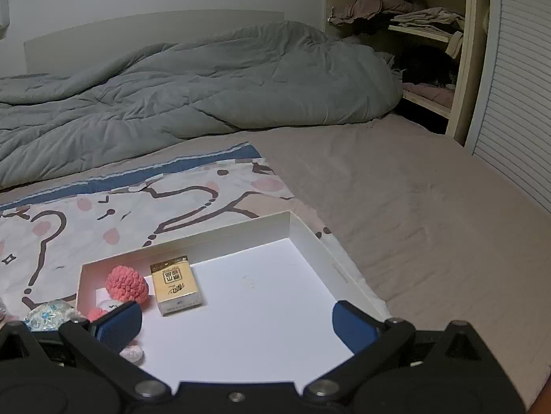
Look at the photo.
Q1. Does the small tan box seen at <176, 291> measure less than 9 cm from side to side?
A. No
B. Yes
A1. B

Q2. Depth estimate for the small tan box seen at <176, 291>, please.
A. 34.7 cm
B. 49.3 cm
A2. A

Q3. What is the distance between the small tan box seen at <176, 291> and the pink knitted doll seen at <126, 284>, measured point to point?
A. 3.4 cm
B. 6.3 cm
A3. B

Q4. Find the depth of the pink knitted doll seen at <126, 284>.
A. 33.3 cm
B. 70.7 cm
A4. A

